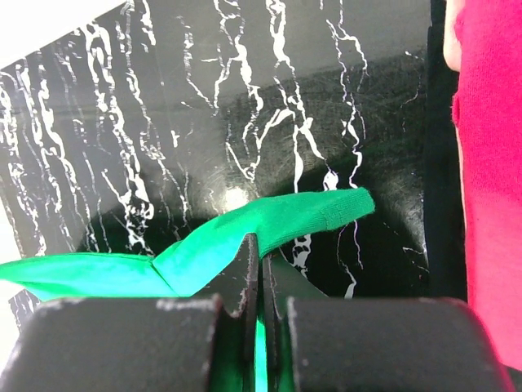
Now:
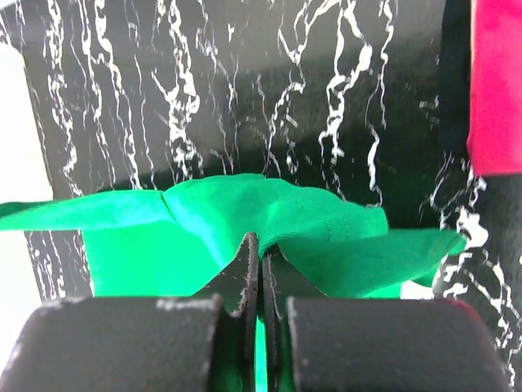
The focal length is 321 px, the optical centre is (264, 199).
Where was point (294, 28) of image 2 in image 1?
[243, 140]
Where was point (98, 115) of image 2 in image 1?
[59, 208]
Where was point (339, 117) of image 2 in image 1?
[305, 246]
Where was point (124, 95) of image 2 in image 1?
[79, 191]
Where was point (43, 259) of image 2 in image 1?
hidden
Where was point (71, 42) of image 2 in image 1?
[24, 132]
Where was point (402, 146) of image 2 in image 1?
[382, 290]
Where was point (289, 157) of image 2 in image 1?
hidden
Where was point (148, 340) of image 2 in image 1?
on the gripper
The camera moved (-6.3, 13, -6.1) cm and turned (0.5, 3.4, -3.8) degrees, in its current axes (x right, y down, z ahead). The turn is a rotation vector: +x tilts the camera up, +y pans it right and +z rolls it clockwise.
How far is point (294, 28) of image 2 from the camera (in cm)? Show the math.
In image 1: (243, 140)
Lens distortion: small
Without the rotation = (243, 140) rotated by (-0.5, -3.4, 3.8) degrees = (228, 141)
Shift in y = 141 − 28 = 113 px
Pixels from centre = 141 − 199 = -58 px
Depth = (focal length × move down − pixels from centre × move ahead) / shift = (321 × 13 − (-58) × (-6.1)) / 113 = (4173 − 353.8) / 113 = 3819.2 / 113 = 33.8 cm
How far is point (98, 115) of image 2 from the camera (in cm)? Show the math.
In image 1: (59, 208)
Lens distortion: small
Without the rotation = (59, 208) rotated by (-0.5, -3.4, 3.8) degrees = (31, 196)
Shift in y = 196 − 115 = 81 px
Pixels from centre = 196 − 199 = -3 px
Depth = (focal length × move down − pixels from centre × move ahead) / shift = (321 × 13 − (-3) × (-6.1)) / 81 = (4173 − 18.3) / 81 = 4154.7 / 81 = 51.3 cm
